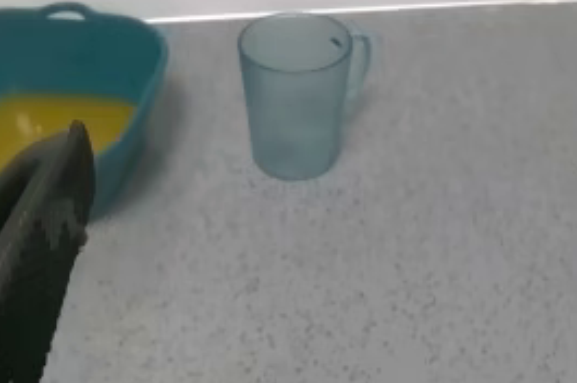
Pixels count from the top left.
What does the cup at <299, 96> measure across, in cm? 8.0cm
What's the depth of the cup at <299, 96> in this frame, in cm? It's 50.6cm away.
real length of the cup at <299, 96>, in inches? About 5.1in.
